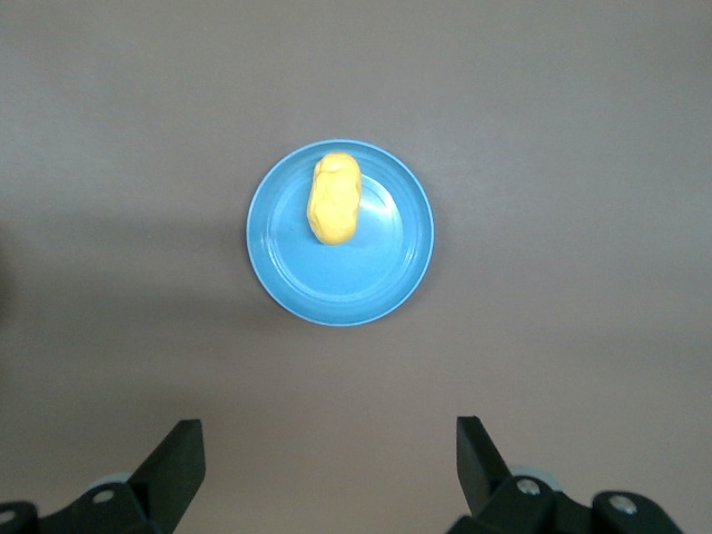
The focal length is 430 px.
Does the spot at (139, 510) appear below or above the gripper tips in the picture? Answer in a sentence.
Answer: The spot at (139, 510) appears below the gripper tips in the picture.
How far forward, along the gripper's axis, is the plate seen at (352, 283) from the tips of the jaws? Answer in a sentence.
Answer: Only counting the approach direction, the plate seen at (352, 283) is forward of the fingertip plane by 0.318 m.
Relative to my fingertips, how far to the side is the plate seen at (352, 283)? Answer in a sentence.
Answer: For the fingers to line up with the plate seen at (352, 283), the hand should shift 0.007 m to the right.
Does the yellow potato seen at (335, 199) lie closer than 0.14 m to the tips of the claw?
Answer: No.
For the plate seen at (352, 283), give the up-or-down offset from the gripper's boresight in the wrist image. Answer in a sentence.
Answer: Looking through the wrist camera, the vertical separation between the gripper's forward line and the plate seen at (352, 283) is 0.007 m up.
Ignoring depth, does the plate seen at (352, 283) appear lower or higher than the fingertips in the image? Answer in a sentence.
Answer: The plate seen at (352, 283) is higher in the image.
